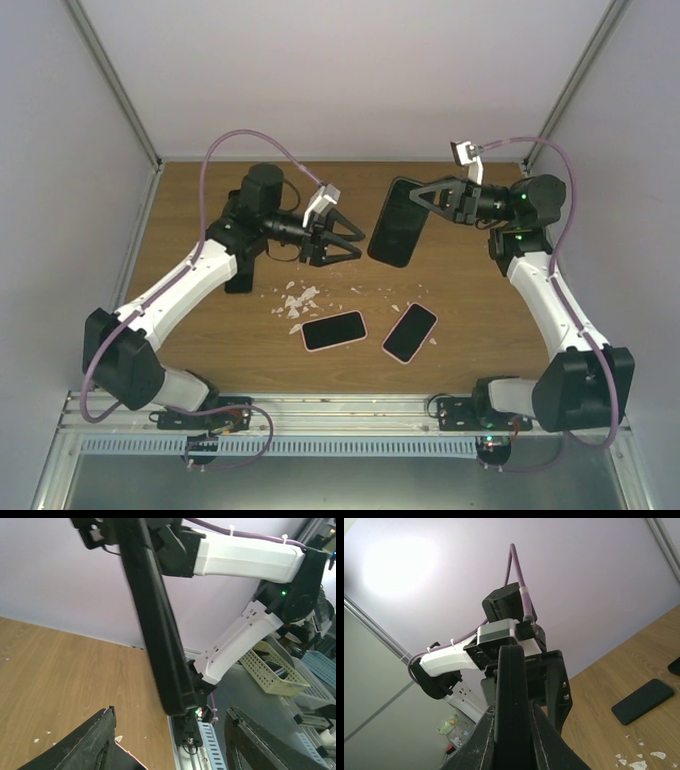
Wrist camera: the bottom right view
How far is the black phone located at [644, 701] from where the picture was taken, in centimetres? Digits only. 51.9
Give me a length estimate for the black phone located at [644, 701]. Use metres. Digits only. 0.149
